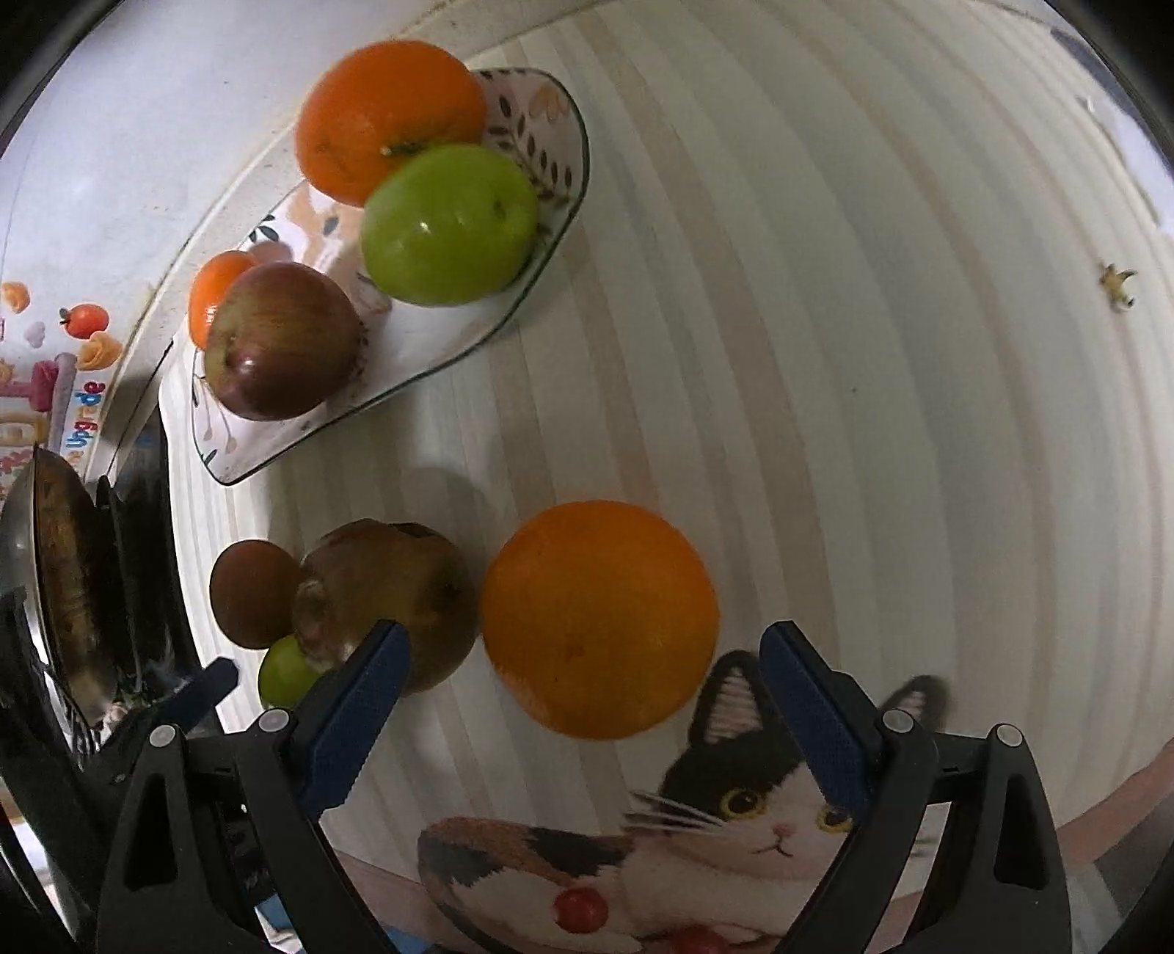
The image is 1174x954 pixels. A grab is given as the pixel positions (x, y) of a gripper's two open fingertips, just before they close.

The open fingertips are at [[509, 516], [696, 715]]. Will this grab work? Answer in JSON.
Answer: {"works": true}

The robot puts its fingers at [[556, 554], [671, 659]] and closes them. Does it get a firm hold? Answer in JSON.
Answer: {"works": false, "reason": "too_narrow"}

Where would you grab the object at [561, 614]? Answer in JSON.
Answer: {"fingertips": [[514, 500], [712, 713]]}

